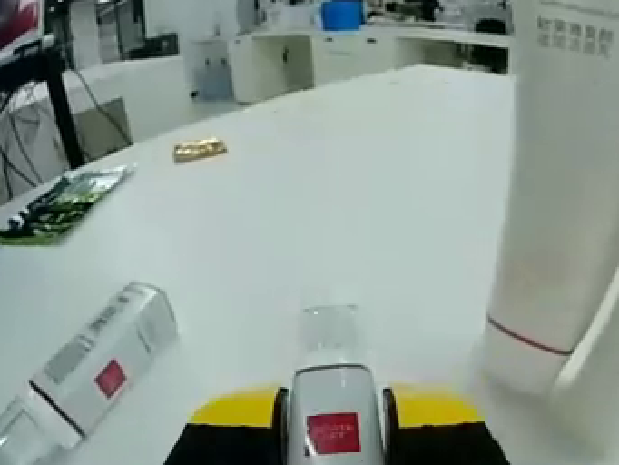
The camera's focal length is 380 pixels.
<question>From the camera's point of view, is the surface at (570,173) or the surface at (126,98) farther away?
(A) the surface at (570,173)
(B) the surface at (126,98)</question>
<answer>B</answer>
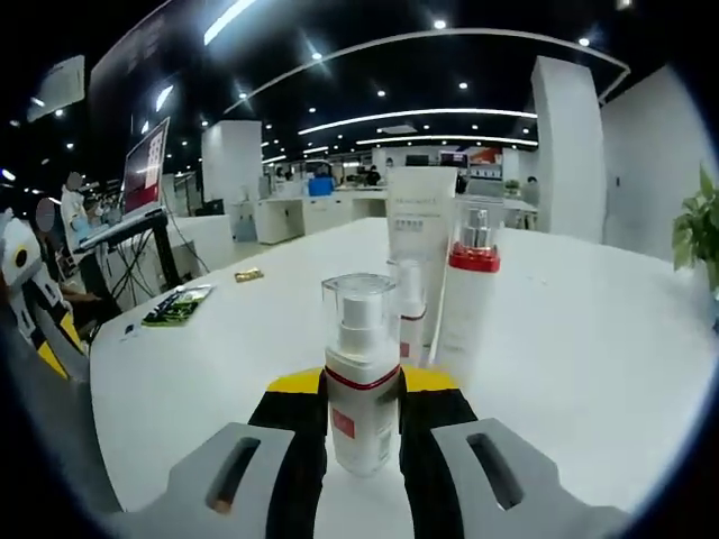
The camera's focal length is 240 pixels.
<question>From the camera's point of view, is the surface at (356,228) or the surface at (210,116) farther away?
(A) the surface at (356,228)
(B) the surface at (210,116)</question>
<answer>B</answer>
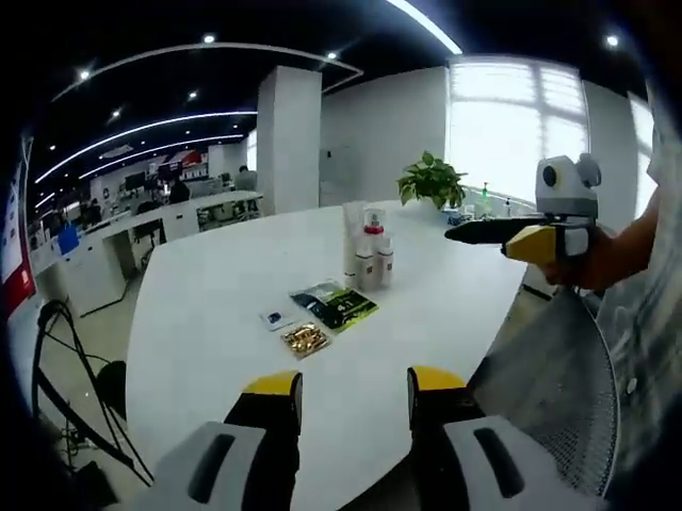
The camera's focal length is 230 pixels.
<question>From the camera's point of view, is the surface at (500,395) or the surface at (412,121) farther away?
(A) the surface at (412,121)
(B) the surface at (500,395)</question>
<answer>A</answer>
